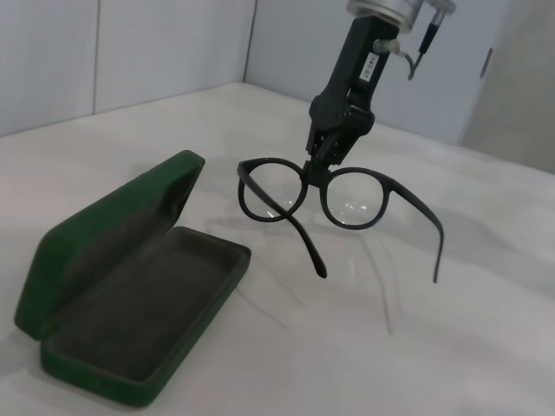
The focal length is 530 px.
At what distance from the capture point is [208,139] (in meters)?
0.65

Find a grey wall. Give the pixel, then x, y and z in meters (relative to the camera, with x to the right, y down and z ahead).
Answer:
(173, 43), at (-0.133, -0.227, 0.722)

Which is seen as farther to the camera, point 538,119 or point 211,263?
point 538,119

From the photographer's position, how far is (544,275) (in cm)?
48.9

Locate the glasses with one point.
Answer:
[350, 197]

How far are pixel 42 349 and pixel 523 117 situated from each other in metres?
0.78

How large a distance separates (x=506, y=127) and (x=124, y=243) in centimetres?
70.6

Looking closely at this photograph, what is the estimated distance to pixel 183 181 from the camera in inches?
13.76

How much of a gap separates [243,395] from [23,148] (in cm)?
35.8

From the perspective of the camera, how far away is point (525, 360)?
1.199 feet

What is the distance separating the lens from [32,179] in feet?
1.52

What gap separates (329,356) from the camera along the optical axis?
0.33 metres

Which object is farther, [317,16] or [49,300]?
[317,16]

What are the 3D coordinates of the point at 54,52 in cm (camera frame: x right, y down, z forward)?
(-22.0, -16.0, 53.8)

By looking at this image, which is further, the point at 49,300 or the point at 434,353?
the point at 434,353

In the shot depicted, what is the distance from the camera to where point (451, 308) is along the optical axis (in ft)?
1.34

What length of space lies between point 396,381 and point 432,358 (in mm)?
40

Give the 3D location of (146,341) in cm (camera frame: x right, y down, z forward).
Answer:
(-6.9, 7.2, 29.2)

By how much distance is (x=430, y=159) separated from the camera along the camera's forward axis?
2.475 feet
